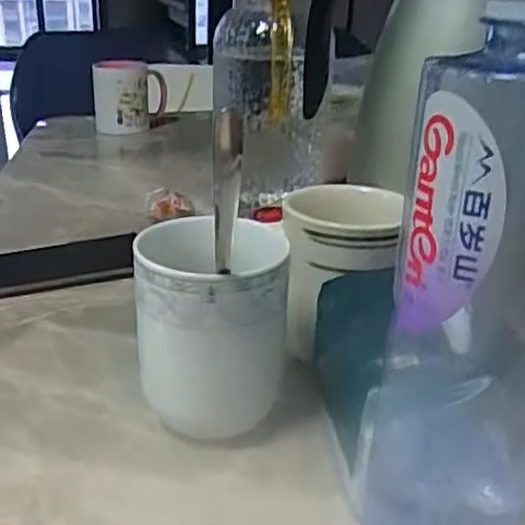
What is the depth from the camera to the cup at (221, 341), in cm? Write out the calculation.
Edge pixels: (211, 215), (211, 439)
Physical size across the view ≈ 11.7 cm
Size in pixels = 439 - 215 = 224 px
Focal length ≈ 690 px
Depth = focal length * physical size / size in pixels = 690 * 11.7 / 224 = 36.0 cm
